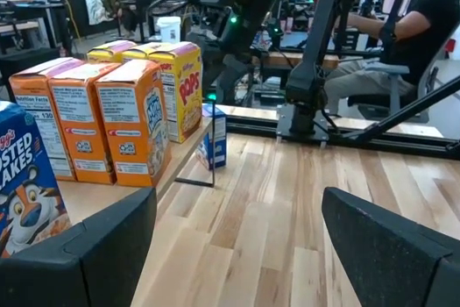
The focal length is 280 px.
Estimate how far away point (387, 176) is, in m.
0.594
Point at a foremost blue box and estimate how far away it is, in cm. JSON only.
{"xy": [0, 210], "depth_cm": 18.6}
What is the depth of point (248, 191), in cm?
55.1
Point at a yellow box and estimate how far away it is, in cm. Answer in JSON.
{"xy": [177, 57], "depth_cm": 34.5}
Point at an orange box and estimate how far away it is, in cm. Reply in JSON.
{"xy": [130, 87], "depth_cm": 25.8}
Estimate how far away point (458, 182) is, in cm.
57.5
